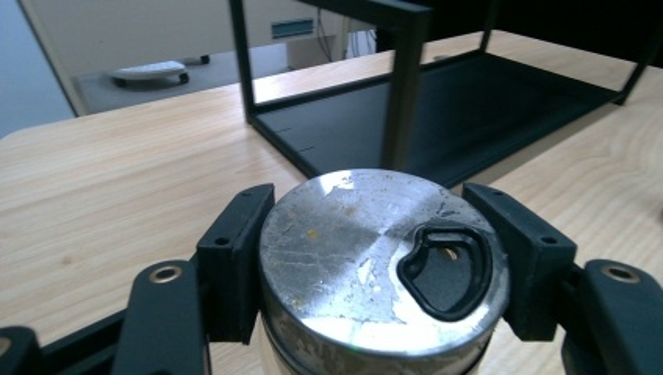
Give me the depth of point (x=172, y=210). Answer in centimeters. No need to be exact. 27 cm.
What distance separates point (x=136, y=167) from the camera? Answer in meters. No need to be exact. 0.31 m.
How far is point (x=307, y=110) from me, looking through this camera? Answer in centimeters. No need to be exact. 41 cm.
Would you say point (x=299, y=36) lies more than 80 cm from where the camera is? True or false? True.
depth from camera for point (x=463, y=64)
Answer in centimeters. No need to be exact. 57 cm.
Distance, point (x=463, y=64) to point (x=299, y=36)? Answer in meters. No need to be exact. 1.32 m.
